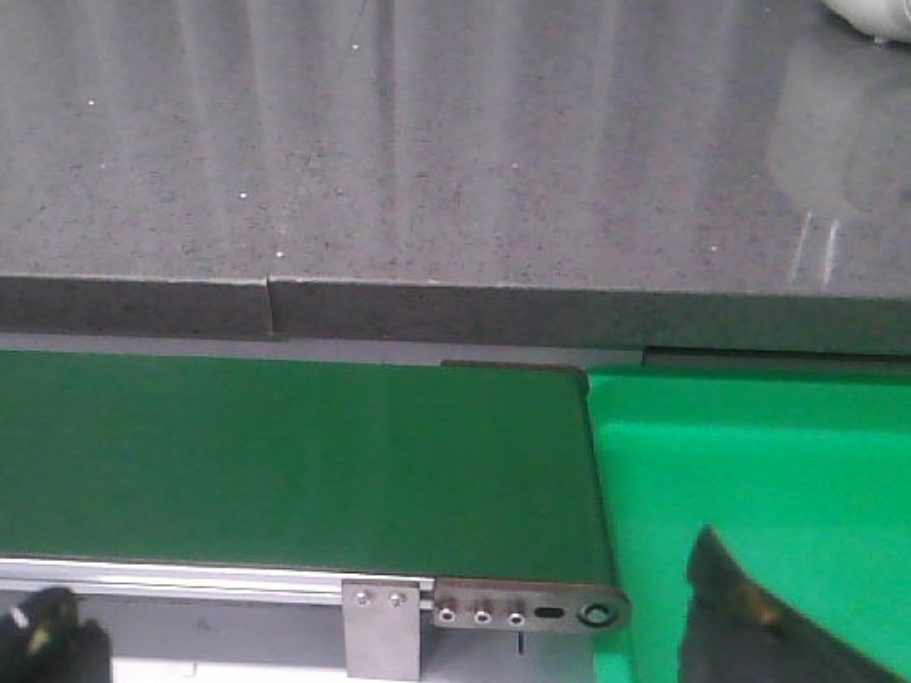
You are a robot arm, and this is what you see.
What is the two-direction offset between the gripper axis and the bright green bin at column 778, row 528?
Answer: right by 21.5 cm, down by 16.7 cm
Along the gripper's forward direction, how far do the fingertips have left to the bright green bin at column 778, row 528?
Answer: 33.7 cm
